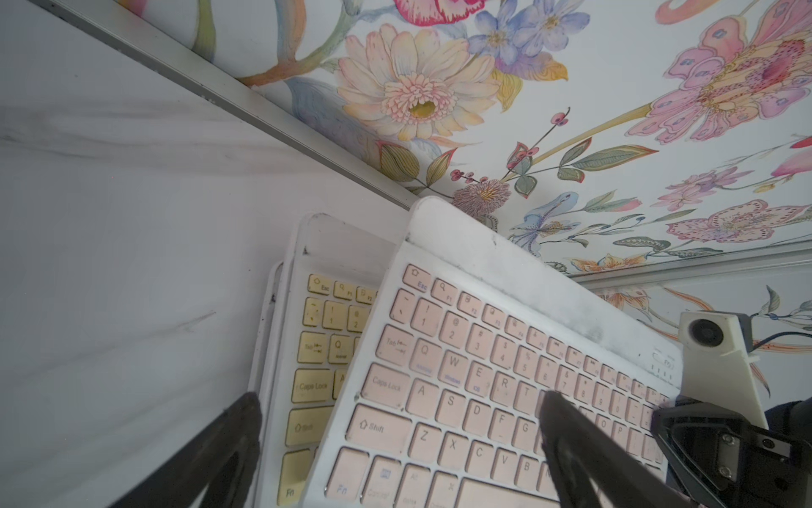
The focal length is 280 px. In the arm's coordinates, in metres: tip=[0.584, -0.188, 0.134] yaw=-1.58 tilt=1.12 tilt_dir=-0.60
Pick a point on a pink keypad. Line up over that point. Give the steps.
Pink keypad: pixel (483, 374)
Where the gripper would land: (350, 402)
Offset right in the image ≈ 0.060 m
Offset up in the image ≈ 0.010 m
Image right, in the arm's axes = (cos(yaw), sin(yaw)) = (cos(-1.58), sin(-1.58)) = (-0.009, -1.000)
Image up, in the arm's axes = (-sin(yaw), cos(yaw)) = (1.000, -0.009)
Move = offset right · image right + offset up · image up = 0.060 · (-0.009, -1.000) + 0.010 · (1.000, -0.009) = (0.009, -0.060) m
New position = tip + move = (0.584, -0.188) + (0.009, -0.060) = (0.593, -0.248) m
Distance to move = √(0.009² + (-0.060)²) = 0.061 m
Lined up already (within 0.02 m)? 0.061 ≥ 0.02, so no
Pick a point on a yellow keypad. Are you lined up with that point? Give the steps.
Yellow keypad: pixel (320, 352)
Where the gripper would land: (350, 402)
Offset right in the image ≈ 0.011 m (as if seen from straight overhead; perspective puts the point's pixel left of the landing spot)
Offset up in the image ≈ 0.020 m
Image right, in the arm's axes = (cos(yaw), sin(yaw)) = (cos(-1.58), sin(-1.58)) = (-0.009, -1.000)
Image up, in the arm's axes = (-sin(yaw), cos(yaw)) = (1.000, -0.009)
Move = offset right · image right + offset up · image up = 0.011 · (-0.009, -1.000) + 0.020 · (1.000, -0.009) = (0.020, -0.011) m
New position = tip + move = (0.584, -0.188) + (0.020, -0.011) = (0.604, -0.199) m
Distance to move = √(0.020² + (-0.011)²) = 0.023 m
Lined up (within 0.02 m)? 0.023 ≥ 0.02, so no
